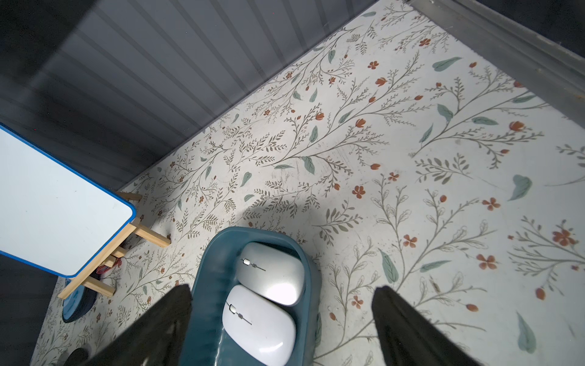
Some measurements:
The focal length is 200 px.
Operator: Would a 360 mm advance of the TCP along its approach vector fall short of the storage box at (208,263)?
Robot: no
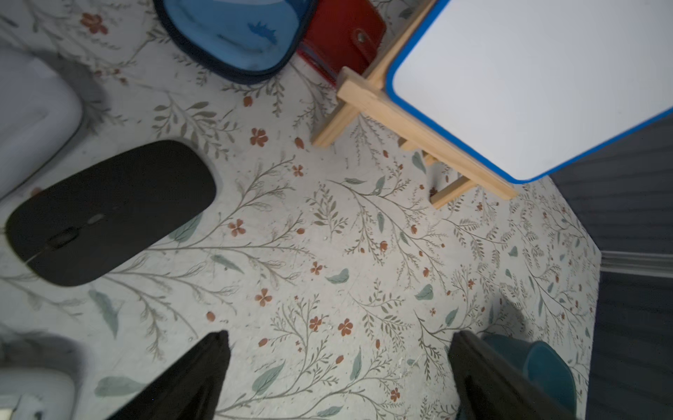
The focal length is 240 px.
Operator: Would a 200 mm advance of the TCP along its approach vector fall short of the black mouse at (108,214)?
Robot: no
